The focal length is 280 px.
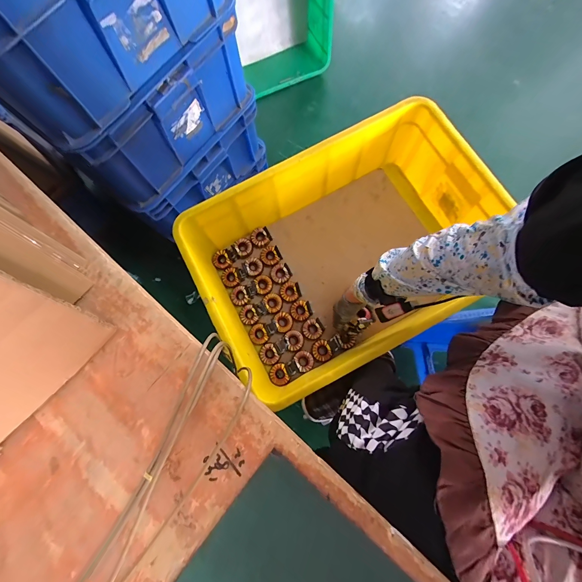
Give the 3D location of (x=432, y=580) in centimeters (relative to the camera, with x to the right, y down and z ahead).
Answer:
(10.0, 20.4, 19.8)

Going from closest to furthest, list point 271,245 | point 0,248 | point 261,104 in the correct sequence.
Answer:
point 0,248, point 271,245, point 261,104

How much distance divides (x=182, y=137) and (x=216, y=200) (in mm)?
162

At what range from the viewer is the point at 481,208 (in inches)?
22.31

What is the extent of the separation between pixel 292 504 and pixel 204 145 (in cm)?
70.4

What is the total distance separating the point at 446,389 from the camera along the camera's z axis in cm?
31.6

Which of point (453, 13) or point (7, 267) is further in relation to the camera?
point (453, 13)

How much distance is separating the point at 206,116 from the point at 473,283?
0.612m

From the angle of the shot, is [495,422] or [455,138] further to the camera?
[455,138]

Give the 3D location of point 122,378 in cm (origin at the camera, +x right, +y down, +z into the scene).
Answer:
(-14.2, 7.4, 23.8)

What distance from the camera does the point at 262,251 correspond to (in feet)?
2.342

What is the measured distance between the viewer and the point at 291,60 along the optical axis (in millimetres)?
1043

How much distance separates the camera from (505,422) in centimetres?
26.6

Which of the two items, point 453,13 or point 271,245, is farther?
point 453,13

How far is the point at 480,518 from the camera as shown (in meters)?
0.228

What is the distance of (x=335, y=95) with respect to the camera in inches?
45.41

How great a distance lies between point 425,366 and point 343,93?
1.123m

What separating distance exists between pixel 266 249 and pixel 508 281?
53.0cm

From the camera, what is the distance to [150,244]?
99.8cm

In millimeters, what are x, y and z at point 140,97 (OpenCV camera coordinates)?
(-253, -325, 474)

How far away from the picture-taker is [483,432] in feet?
0.861

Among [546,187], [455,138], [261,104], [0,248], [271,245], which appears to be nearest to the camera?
[0,248]

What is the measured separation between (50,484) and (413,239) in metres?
0.784
